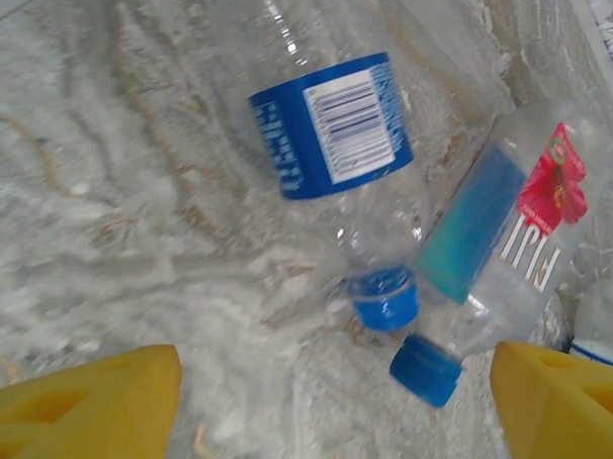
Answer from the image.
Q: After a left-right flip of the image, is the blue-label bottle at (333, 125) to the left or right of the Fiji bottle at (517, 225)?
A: right
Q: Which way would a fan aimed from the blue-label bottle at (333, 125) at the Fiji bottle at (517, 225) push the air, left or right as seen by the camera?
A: right
